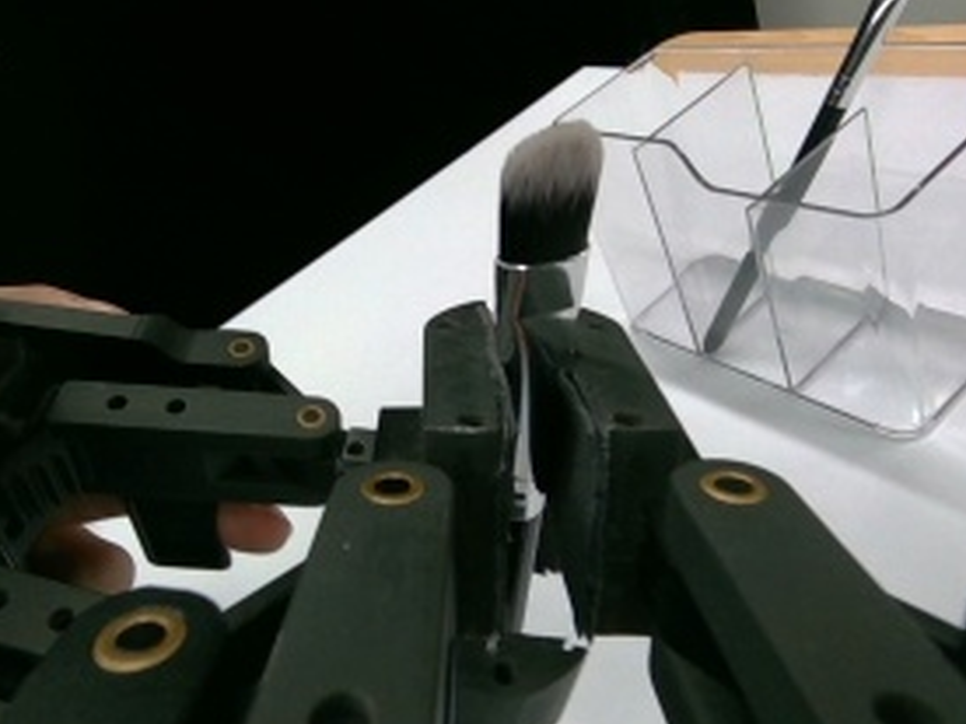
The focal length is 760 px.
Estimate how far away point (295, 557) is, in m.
0.307
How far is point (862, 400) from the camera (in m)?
0.239
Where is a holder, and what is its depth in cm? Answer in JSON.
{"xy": [869, 330], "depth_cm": 21.5}
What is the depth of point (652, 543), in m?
0.080
